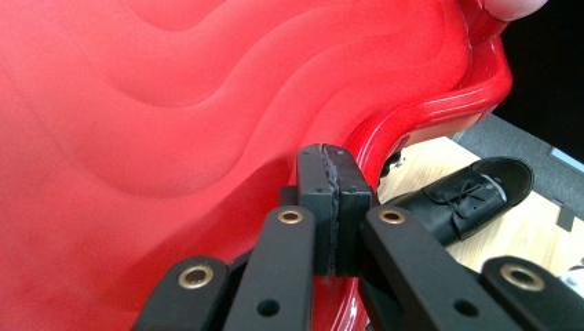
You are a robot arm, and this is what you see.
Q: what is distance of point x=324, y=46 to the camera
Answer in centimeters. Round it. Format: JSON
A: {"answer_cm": 15}
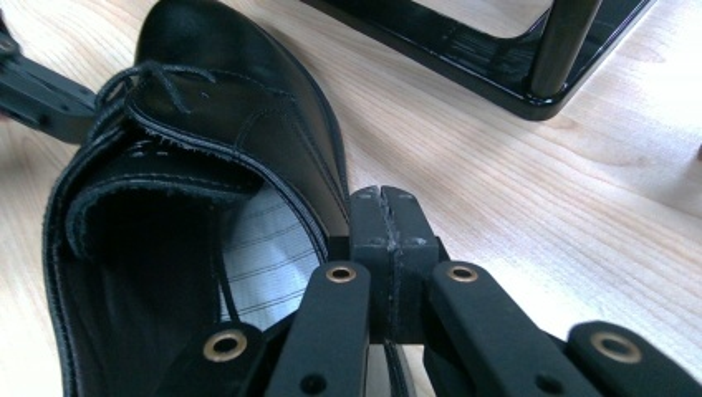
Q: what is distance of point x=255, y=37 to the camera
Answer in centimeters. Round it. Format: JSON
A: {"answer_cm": 20}
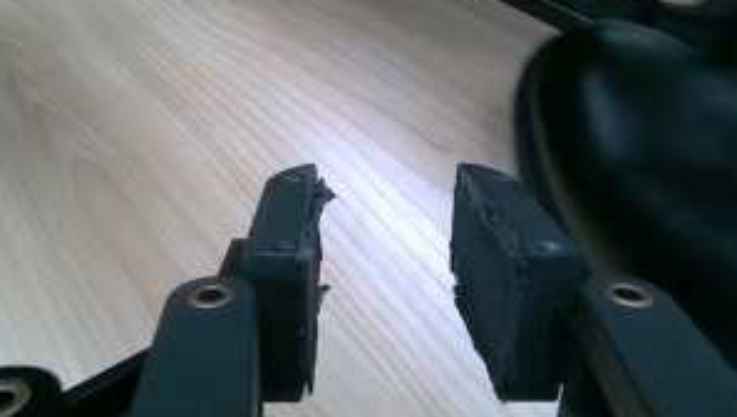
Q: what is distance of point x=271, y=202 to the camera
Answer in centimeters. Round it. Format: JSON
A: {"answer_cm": 9}
